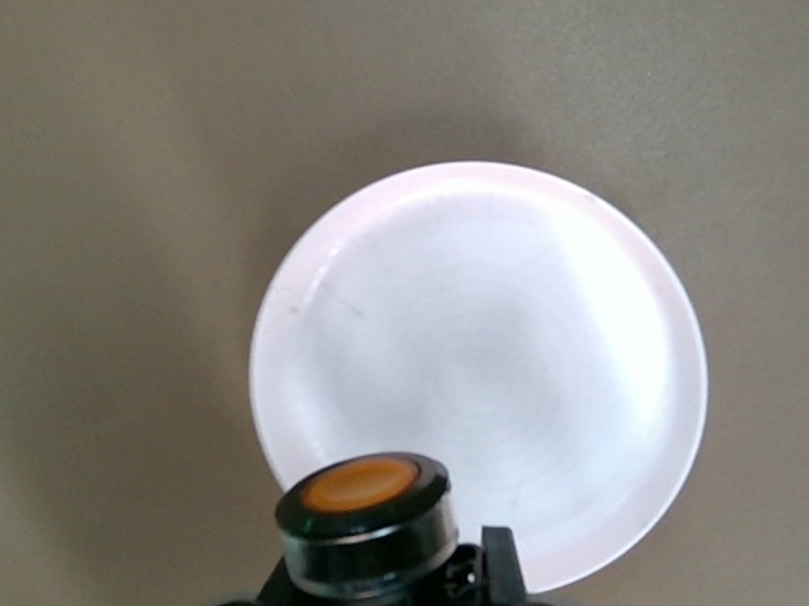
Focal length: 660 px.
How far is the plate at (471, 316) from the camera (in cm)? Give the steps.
Real span ≈ 18.3 cm
Edges: (277, 273), (697, 447)
Apparent span = √((697 - 277)² + (447 - 273)²) = 455 px
Distance from the camera = focal length × real span / apparent span = 660 × 18.3 / 455 = 26.5 cm
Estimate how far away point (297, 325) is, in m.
0.281
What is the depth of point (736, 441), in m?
0.276
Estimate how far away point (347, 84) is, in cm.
26.4
